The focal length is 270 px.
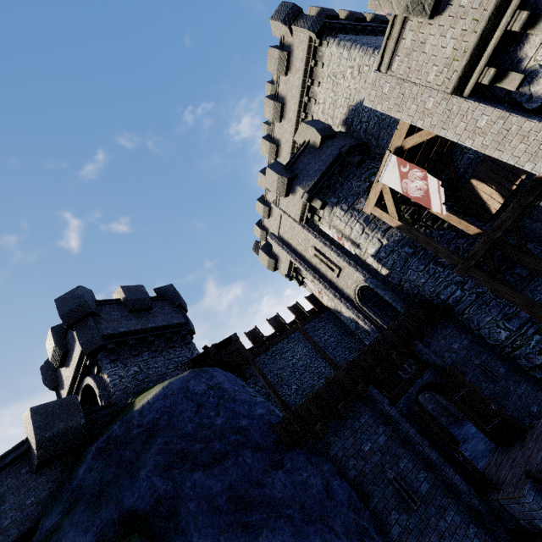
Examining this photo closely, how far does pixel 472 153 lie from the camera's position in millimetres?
12695

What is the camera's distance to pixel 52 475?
338 inches

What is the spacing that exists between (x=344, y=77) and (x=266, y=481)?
1976cm

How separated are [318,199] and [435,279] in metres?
7.40

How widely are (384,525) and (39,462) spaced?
10.3m

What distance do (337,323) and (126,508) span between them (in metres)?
15.7

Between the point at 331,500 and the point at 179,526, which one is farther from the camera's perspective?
the point at 331,500

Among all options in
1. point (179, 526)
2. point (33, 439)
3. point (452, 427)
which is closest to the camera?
point (179, 526)

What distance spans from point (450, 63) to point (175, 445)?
510 inches

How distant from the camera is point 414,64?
25.0 feet

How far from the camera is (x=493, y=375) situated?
10.5 m

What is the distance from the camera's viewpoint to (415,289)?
43.7 ft

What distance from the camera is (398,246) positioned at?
44.1 ft

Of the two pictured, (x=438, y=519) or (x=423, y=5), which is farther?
(x=438, y=519)

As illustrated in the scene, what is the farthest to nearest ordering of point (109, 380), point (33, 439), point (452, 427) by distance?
point (452, 427) > point (109, 380) > point (33, 439)

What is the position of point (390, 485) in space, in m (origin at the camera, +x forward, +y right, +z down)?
(7.77, 3.44, 6.16)

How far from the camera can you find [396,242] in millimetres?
13531

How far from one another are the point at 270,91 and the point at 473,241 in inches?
1362

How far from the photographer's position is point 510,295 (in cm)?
889

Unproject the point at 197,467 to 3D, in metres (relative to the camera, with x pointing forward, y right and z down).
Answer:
(7.40, -2.00, 5.36)

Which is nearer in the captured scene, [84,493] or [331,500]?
[331,500]

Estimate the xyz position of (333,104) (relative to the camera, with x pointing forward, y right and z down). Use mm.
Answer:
(17375, 3991, -10669)

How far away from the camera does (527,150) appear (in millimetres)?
6512
